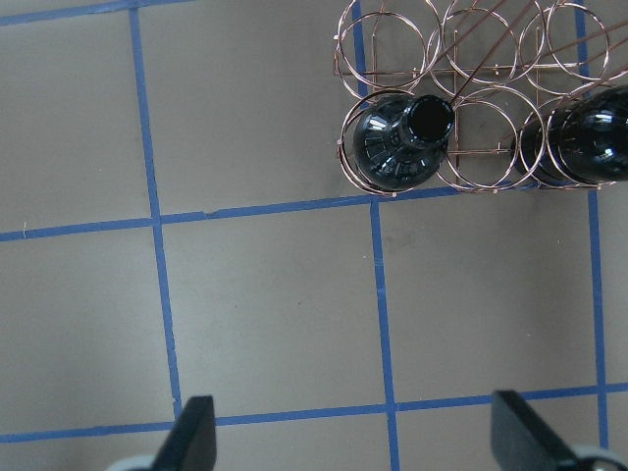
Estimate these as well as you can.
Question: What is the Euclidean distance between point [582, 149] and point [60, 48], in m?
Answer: 0.527 m.

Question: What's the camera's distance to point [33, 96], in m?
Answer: 0.500 m.

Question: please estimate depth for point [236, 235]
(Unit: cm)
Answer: 50.6 cm.

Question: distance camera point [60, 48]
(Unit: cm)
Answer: 49.5 cm.

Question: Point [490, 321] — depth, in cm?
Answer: 50.5 cm.

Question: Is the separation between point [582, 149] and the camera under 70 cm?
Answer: Yes.

